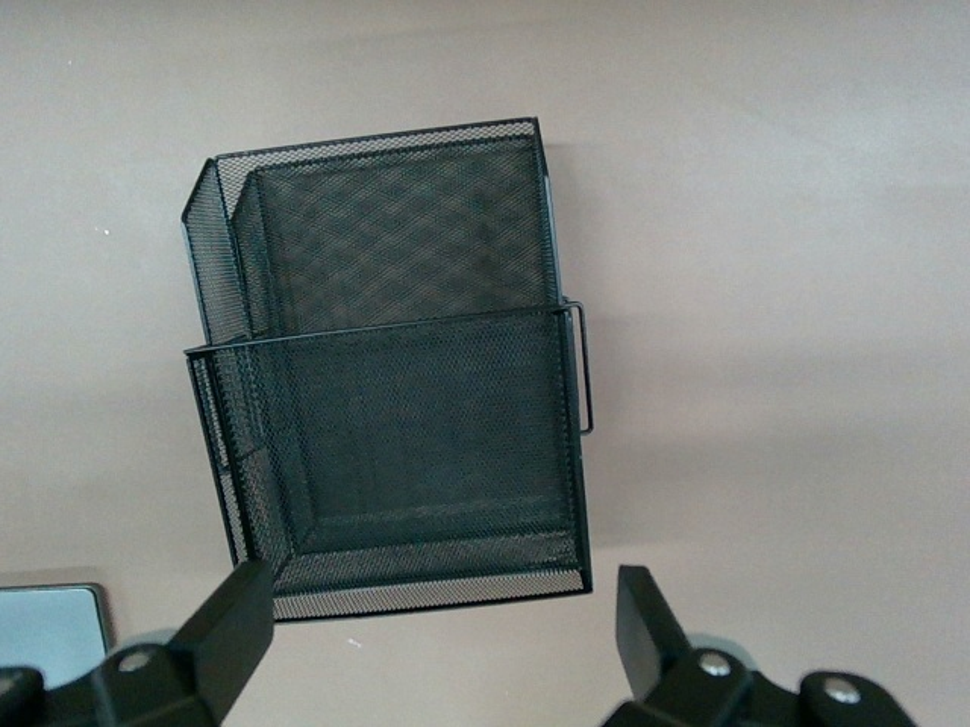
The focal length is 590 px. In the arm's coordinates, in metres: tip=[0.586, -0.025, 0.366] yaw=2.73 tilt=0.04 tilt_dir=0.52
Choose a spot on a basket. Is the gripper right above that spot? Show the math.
Basket: at (385, 371)
Going straight down, the gripper lands at: (482, 372)
Offset right in the image ≈ -0.086 m
Offset up in the image ≈ 0.002 m
Image right, in the arm's axes = (cos(yaw), sin(yaw)) = (cos(2.73), sin(2.73)) = (-0.916, 0.400)
Image up, in the arm's axes = (-sin(yaw), cos(yaw)) = (-0.400, -0.916)
Move = offset right × image right + offset up × image up = -0.086 × (-0.916, 0.400) + 0.002 × (-0.400, -0.916) = (0.078, -0.036) m
Goal = tip + move = (0.586, -0.025) + (0.078, -0.036) = (0.664, -0.061) m
Distance to move = √(0.078² + (-0.036)²) = 0.086 m
Lined up (within 0.02 m)? 0.086 ≥ 0.02, so no
